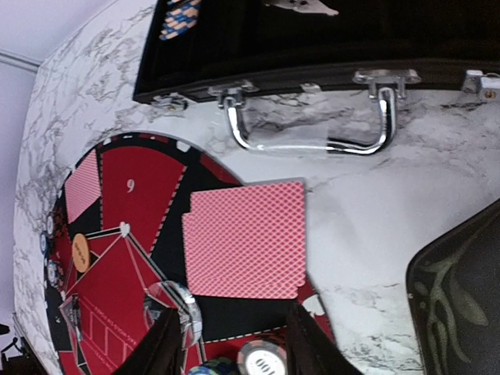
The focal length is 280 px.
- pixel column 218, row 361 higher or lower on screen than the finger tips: lower
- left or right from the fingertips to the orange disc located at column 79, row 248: left
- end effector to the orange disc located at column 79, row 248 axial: 18.0 cm
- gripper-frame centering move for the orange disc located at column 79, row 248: left 18.9 cm / down 13.0 cm
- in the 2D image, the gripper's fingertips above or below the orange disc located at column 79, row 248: below
